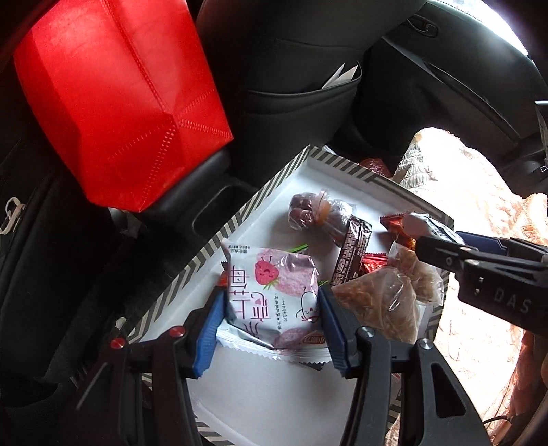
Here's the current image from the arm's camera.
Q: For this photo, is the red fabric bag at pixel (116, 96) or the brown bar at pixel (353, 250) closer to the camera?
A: The red fabric bag
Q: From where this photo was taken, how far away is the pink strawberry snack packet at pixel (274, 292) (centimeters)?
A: 11.2 centimeters
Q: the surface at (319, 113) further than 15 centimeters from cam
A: Yes
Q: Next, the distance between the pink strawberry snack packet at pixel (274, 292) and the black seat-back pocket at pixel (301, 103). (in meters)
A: 0.242 meters
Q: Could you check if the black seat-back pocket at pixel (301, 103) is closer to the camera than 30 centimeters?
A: Yes
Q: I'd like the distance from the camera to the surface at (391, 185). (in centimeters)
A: 23.0 centimeters
